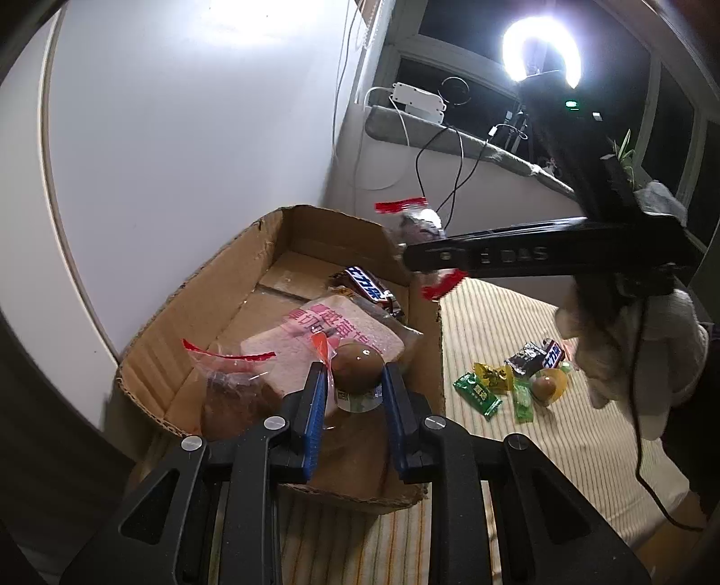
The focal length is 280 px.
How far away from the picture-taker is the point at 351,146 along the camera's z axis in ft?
1.866

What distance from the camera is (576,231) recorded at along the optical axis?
8.3cm

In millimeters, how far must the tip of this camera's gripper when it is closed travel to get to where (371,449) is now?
73

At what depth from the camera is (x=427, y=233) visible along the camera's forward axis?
7.49 inches

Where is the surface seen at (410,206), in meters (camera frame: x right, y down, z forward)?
(0.042, -0.071, 0.203)

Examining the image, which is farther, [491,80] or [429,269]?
[491,80]

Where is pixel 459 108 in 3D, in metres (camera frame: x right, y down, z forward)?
(0.567, -1.038, 1.171)

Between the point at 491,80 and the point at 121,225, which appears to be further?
the point at 491,80

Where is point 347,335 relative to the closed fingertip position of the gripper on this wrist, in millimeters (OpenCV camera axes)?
(-5, -10, 58)

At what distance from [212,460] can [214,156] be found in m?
0.184

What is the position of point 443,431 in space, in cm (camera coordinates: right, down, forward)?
(2.7, 4.0, 7.4)

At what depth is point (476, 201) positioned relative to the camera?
0.597 metres

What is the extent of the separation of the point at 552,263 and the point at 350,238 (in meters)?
0.236

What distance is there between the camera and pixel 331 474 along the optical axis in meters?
0.145

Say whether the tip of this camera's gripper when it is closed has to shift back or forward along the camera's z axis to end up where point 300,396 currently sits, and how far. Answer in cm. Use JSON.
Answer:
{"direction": "back", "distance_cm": 3.3}

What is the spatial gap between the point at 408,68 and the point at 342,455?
155.4 cm

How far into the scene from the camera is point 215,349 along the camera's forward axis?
0.637 feet

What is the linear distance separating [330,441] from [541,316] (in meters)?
0.367

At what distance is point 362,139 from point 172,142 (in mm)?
536

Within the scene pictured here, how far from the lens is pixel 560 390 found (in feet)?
0.719

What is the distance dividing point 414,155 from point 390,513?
0.640 metres

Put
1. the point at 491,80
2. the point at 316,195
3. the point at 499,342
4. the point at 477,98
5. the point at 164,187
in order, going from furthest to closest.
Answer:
the point at 477,98
the point at 491,80
the point at 316,195
the point at 499,342
the point at 164,187

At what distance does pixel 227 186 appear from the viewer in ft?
0.625

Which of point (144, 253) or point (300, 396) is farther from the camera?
point (144, 253)

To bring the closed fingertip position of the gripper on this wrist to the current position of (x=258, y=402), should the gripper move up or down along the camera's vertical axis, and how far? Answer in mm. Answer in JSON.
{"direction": "down", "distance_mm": 21}

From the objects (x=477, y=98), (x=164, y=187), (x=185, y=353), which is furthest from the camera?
(x=477, y=98)

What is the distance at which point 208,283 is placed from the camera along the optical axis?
0.604 feet
